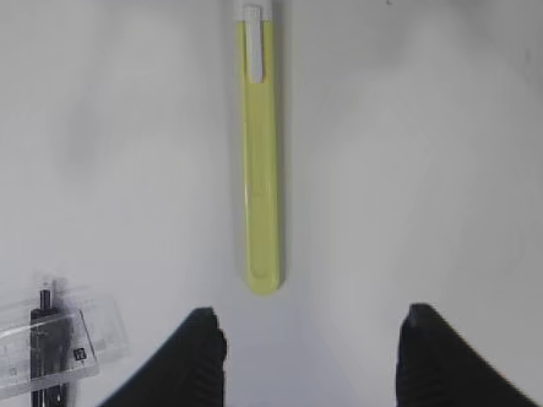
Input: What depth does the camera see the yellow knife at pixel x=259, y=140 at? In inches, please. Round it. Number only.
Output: 10
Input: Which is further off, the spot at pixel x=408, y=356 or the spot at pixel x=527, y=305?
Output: spot at pixel x=527, y=305
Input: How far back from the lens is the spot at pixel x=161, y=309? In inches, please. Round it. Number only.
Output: 11
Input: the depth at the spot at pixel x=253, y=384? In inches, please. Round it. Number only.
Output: 11
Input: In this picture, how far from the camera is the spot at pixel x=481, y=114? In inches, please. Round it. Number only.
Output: 10
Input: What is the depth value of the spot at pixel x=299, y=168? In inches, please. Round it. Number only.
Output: 10
